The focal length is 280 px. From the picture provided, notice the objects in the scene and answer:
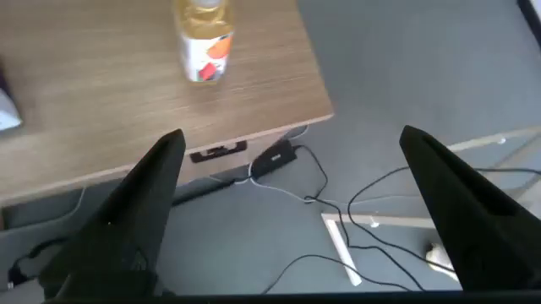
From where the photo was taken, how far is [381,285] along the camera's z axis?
116.9 centimetres

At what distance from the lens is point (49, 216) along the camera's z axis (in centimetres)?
83.2

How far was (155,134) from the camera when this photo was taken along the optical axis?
0.388 m

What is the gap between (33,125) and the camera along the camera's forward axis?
34.2 cm
